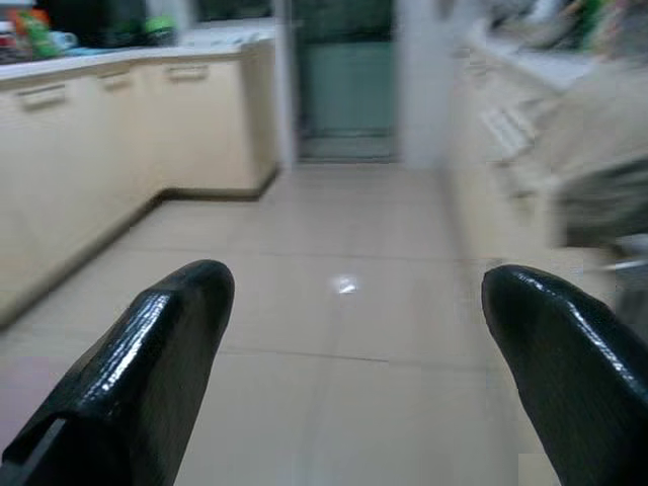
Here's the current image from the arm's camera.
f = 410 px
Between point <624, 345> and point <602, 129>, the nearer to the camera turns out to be point <624, 345>.
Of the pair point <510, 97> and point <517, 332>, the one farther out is point <510, 97>.
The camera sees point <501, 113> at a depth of 40 inches.
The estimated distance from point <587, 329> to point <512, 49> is 43 inches.
